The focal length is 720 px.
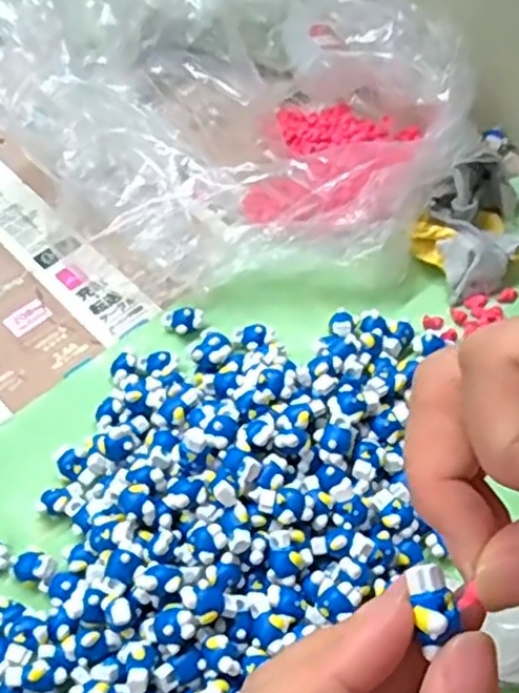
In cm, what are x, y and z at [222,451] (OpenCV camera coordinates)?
(-1.6, 4.5, 30.6)

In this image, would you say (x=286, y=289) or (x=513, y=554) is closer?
(x=513, y=554)

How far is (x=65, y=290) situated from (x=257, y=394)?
0.151 meters

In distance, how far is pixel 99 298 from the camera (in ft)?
1.339

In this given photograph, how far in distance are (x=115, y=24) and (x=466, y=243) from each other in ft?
0.839

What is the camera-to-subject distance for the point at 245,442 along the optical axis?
0.304 m

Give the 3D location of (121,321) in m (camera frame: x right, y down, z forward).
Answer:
(-0.075, -0.013, 0.399)

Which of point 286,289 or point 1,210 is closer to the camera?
point 286,289

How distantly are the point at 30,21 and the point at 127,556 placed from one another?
11.44 inches

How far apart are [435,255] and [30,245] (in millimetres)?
232

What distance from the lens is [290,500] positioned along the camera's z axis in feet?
0.944

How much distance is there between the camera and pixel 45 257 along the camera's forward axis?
43.0 centimetres

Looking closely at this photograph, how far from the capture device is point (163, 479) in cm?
30.5

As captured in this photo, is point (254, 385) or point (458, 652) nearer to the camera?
point (458, 652)

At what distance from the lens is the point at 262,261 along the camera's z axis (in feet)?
1.262

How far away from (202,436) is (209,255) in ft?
0.417

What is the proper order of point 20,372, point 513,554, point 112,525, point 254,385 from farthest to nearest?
point 20,372, point 254,385, point 112,525, point 513,554

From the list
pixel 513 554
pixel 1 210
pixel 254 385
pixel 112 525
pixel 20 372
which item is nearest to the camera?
pixel 513 554

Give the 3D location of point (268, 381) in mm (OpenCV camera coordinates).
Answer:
(4, 16, 329)

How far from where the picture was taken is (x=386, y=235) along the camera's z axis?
37.3 cm

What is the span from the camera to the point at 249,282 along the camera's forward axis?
40.5 cm

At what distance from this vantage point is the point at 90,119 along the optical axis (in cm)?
43.1

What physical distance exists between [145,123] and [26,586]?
0.273 metres
